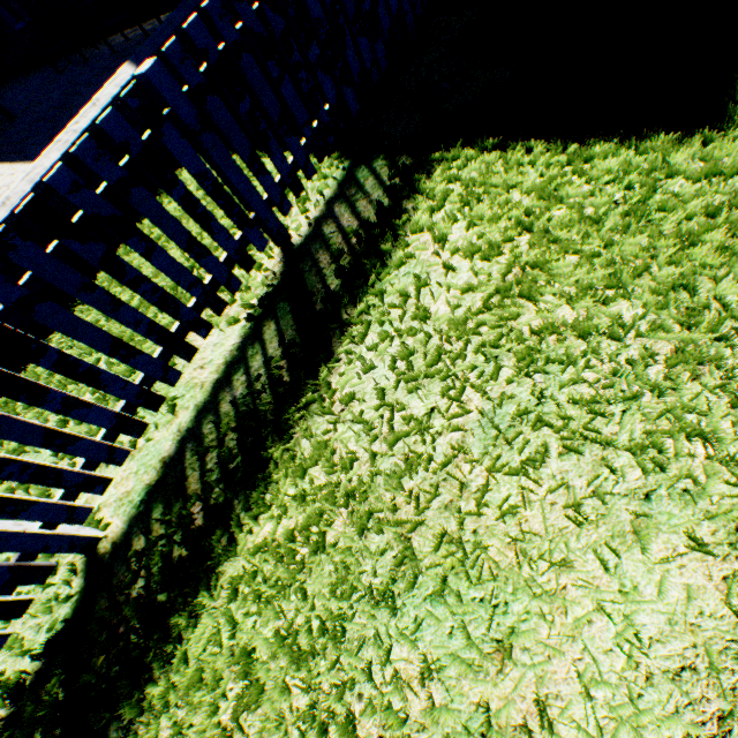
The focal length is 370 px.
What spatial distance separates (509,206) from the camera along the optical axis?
238 centimetres

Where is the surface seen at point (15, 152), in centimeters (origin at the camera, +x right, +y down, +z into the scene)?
(-836, -511, 873)

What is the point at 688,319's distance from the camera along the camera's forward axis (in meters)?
1.68

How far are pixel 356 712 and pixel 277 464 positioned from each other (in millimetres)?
1220

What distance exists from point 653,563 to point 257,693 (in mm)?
1806

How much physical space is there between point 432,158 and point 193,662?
11.8 ft

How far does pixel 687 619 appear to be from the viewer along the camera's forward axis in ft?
4.33

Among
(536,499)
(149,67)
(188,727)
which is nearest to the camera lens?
(536,499)

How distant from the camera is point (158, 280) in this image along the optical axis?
144 inches

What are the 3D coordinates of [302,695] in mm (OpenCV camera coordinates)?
(-292, 1439, 1624)

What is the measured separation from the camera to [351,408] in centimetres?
218

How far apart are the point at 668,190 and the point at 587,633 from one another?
7.43 feet

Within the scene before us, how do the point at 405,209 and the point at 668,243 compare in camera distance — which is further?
the point at 405,209

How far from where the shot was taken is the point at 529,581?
1.51 metres

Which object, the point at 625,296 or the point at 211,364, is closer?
the point at 625,296

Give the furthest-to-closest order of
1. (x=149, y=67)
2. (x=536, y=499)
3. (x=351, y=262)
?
(x=351, y=262)
(x=149, y=67)
(x=536, y=499)

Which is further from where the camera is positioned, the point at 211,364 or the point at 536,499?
the point at 211,364

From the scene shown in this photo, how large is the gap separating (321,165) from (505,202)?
6.43 feet

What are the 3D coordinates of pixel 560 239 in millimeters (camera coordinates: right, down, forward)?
(1111, -751, 2135)

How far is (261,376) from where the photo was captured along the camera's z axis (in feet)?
8.60

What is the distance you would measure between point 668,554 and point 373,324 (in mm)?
1809

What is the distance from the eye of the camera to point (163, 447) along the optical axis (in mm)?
2699

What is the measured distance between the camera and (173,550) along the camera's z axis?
7.48ft
